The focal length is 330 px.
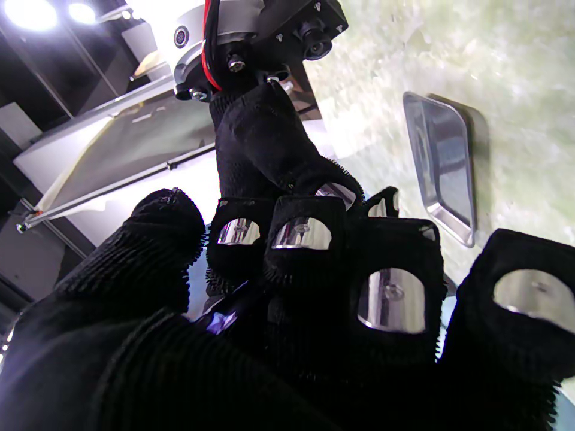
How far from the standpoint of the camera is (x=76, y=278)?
7.1 cm

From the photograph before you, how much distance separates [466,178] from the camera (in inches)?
14.75

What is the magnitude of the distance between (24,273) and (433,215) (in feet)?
11.51

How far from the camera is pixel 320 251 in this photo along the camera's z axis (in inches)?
3.07

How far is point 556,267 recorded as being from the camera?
58mm

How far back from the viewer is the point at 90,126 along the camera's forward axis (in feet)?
11.46

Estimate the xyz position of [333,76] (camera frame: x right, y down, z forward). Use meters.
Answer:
(0.102, -0.304, 0.712)

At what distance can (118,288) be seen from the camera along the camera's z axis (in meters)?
0.07

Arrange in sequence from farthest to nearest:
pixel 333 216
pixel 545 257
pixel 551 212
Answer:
pixel 551 212 > pixel 333 216 > pixel 545 257

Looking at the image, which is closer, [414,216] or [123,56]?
[414,216]

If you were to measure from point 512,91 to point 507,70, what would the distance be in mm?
18

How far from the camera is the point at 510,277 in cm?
5.9

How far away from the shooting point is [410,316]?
66 mm

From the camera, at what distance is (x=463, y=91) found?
0.33 metres

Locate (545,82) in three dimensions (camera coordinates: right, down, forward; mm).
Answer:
(198, -102, 237)

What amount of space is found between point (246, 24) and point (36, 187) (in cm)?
431.4

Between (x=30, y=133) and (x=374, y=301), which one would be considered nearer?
(x=374, y=301)

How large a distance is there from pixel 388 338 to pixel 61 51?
17.536 ft

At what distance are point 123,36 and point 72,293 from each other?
5916 mm

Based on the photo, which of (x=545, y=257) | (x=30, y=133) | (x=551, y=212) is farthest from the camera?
(x=30, y=133)

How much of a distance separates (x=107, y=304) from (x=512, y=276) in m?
0.08

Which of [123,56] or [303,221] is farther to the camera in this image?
[123,56]

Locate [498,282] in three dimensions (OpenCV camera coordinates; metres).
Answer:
(0.040, 0.013, 0.059)
